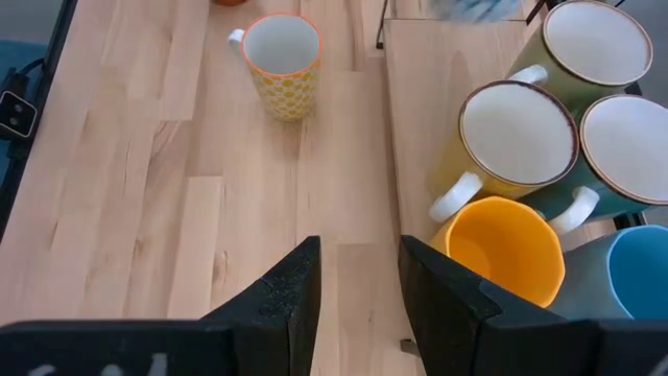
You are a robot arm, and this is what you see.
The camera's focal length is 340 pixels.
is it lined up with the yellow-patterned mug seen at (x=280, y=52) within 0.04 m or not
no
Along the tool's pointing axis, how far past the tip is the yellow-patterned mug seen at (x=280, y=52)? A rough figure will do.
approx. 0.34 m
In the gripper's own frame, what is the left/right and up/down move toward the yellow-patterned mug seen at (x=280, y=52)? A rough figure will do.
left: 0.07 m, up: 0.07 m
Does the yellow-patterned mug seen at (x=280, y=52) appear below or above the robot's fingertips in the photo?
above
